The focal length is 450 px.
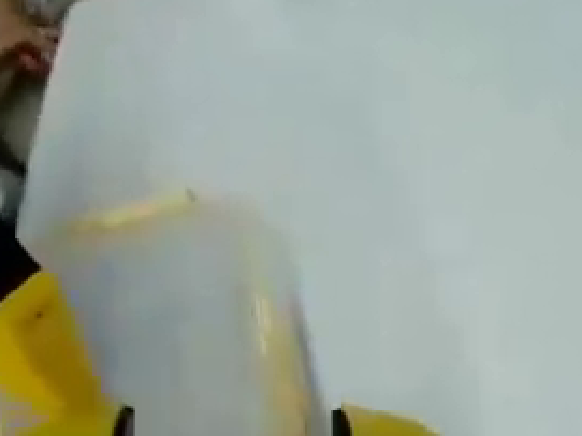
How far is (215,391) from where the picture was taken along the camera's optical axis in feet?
0.638

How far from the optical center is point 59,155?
0.305 meters

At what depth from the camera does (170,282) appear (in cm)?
22.9

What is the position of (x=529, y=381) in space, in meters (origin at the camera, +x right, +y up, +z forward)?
(0.103, -0.068, 0.166)

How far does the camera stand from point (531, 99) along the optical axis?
234 mm

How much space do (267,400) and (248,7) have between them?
0.293 metres

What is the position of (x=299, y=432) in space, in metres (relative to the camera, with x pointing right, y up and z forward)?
(0.006, -0.090, 0.178)

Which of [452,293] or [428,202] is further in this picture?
[428,202]

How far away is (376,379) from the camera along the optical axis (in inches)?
7.20

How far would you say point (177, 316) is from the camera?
0.218 metres

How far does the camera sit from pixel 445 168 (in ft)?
0.737

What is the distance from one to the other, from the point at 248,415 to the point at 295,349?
0.119 feet

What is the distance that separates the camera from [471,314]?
7.34 inches

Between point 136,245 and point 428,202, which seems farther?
point 136,245

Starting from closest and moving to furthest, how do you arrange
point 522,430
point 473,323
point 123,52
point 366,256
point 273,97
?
point 522,430 → point 473,323 → point 366,256 → point 273,97 → point 123,52

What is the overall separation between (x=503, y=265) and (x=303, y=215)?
102mm

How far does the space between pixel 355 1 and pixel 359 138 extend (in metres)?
0.135

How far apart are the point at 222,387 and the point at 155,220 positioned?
106 millimetres

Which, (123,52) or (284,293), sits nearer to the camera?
(284,293)

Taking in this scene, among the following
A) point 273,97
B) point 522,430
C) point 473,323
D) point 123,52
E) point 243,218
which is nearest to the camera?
point 522,430

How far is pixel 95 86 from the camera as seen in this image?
1.107 ft

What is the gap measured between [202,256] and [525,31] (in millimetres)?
254

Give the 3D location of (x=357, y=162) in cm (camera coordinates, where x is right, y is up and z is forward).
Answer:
(3.6, 2.9, 23.9)
